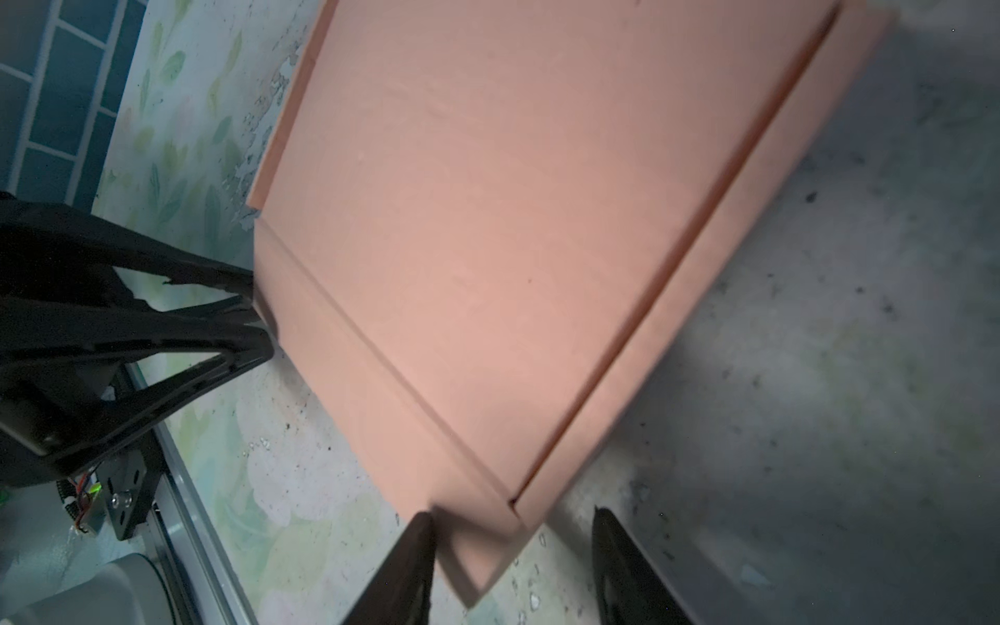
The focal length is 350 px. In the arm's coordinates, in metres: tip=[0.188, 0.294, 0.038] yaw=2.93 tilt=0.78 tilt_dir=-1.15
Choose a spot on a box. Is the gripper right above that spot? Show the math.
Box: at (522, 172)
Where the gripper would land: (504, 529)
Error right in the image ≈ 0.017 m
Error up in the image ≈ 0.080 m
Image right, in the arm's axes = (cos(yaw), sin(yaw)) = (cos(2.93), sin(2.93)) = (-0.978, 0.210)
Image up, in the arm's axes = (-sin(yaw), cos(yaw)) = (-0.210, -0.978)
Move = error right × image right + error up × image up = 0.017 × (-0.978, 0.210) + 0.080 × (-0.210, -0.978) = (-0.033, -0.075) m
Target = tip + move = (0.188, 0.294) + (-0.033, -0.075) = (0.155, 0.219) m
Length of the move = √((-0.033)² + (-0.075)²) = 0.082 m
Lined up (within 0.02 m)? 0.082 ≥ 0.02, so no
